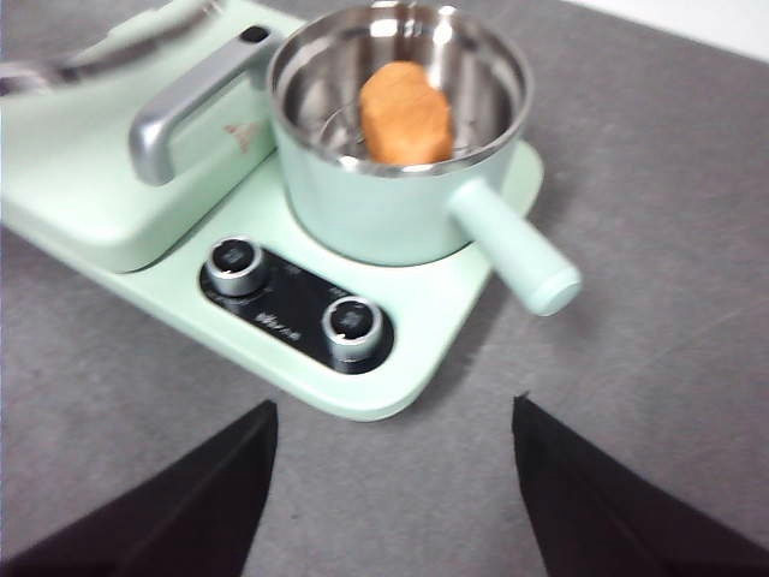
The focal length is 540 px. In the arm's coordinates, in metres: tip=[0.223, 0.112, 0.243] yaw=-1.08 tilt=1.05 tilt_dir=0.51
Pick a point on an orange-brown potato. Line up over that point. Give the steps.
Orange-brown potato: pixel (406, 111)
Where the gripper would land: below the picture
Error right in the picture ≈ 0.003 m
Error up in the picture ≈ 0.223 m
Picture right, in the arm's axes = (cos(yaw), sin(yaw)) = (cos(-1.08), sin(-1.08)) = (0.471, -0.882)
Picture up, in the arm's axes = (-sin(yaw), cos(yaw)) = (0.882, 0.471)
Move = error right × picture right + error up × picture up = 0.003 × (0.471, -0.882) + 0.223 × (0.882, 0.471) = (0.198, 0.102) m
Target = tip + move = (0.223, 0.112) + (0.198, 0.102) = (0.421, 0.214) m
Distance to move = √(0.198² + 0.102²) = 0.223 m
Lined up before moving (within 0.02 m)? 0.223 ≥ 0.02, so no
